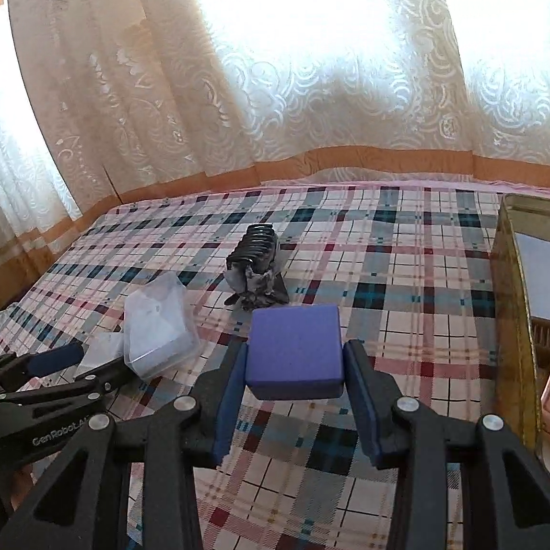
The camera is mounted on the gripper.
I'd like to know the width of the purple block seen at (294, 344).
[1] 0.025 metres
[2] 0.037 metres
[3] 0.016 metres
2
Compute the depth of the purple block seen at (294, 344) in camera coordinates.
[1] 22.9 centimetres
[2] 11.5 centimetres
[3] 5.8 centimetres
2
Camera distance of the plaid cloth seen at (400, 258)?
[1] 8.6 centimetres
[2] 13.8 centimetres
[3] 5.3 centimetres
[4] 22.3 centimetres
4
